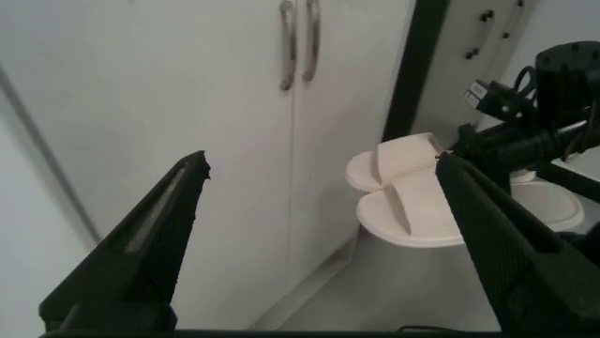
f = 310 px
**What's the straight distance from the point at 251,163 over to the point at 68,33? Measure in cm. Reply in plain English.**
Around 16.8 cm.

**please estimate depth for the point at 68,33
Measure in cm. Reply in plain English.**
The point at 68,33 sits about 14.5 cm away.

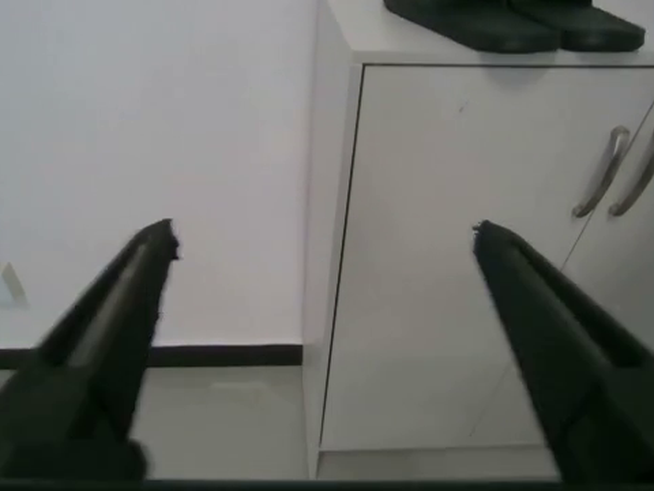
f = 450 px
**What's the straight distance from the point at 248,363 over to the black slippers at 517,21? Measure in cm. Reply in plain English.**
Around 70.0 cm.

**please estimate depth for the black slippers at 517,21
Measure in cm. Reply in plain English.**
The black slippers at 517,21 sits about 31.6 cm away.

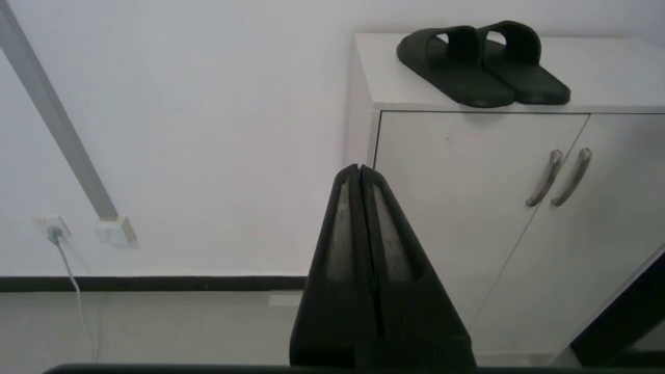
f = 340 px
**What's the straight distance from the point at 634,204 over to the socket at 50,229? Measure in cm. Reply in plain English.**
Around 103.4 cm.

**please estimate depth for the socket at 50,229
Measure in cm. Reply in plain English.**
The socket at 50,229 sits about 71.4 cm away.

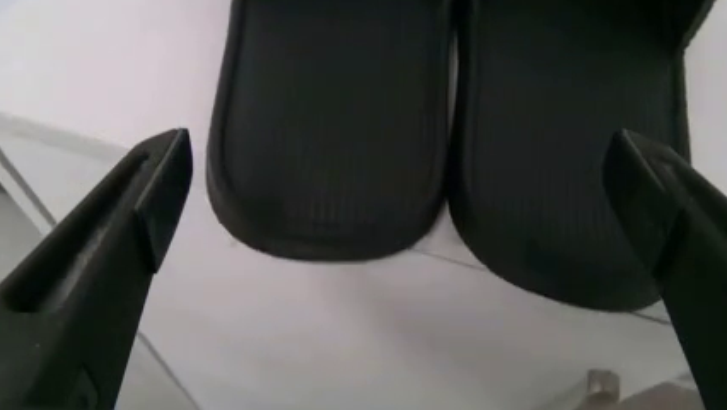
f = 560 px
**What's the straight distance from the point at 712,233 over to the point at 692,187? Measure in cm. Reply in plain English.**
Around 1.2 cm.

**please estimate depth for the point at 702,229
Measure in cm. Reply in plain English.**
The point at 702,229 sits about 9.2 cm away.

